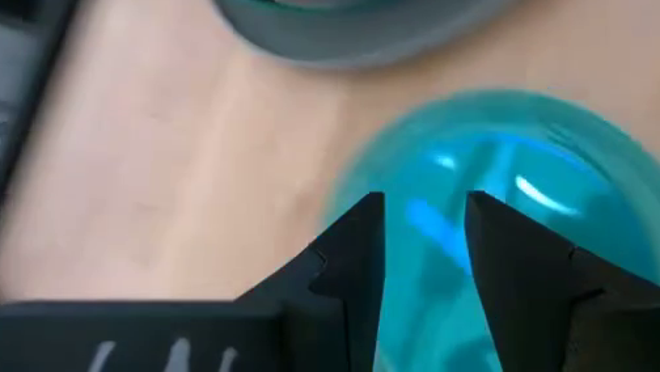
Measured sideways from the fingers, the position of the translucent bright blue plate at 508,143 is 5 cm right.
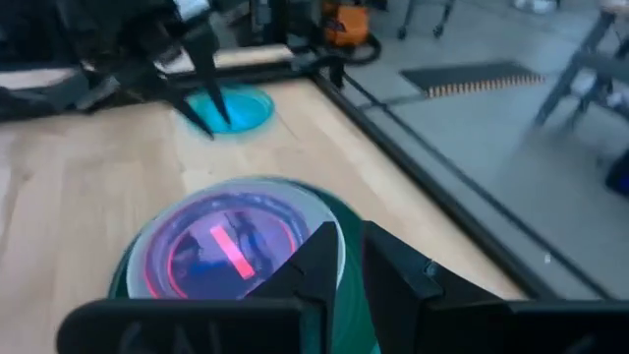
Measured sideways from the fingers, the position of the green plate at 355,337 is 2 cm right.
